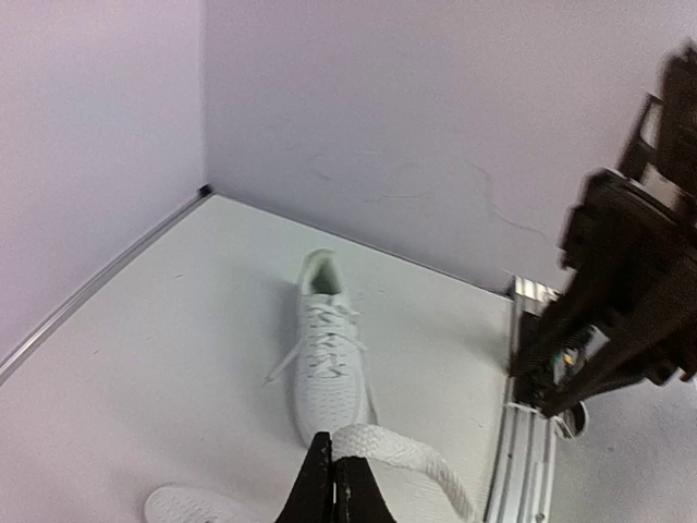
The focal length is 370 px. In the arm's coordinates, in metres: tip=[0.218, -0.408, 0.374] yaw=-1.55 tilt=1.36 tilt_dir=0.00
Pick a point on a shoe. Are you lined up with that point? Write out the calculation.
Shoe: pixel (328, 365)
Going straight down, the gripper lands: below the image
Offset right in the image ≈ 0.020 m
Offset up in the image ≈ 0.229 m
Image right, in the arm's axes = (cos(yaw), sin(yaw)) = (cos(-1.55), sin(-1.55)) = (0.021, -1.000)
Image up, in the arm's axes = (-sin(yaw), cos(yaw)) = (1.000, 0.021)
Move = offset right × image right + offset up × image up = 0.020 × (0.021, -1.000) + 0.229 × (1.000, 0.021) = (0.229, -0.015) m
New position = tip + move = (0.218, -0.408) + (0.229, -0.015) = (0.447, -0.423) m
Distance to move = √(0.229² + (-0.015)²) = 0.229 m
Lined up (within 0.02 m)? 0.229 ≥ 0.02, so no
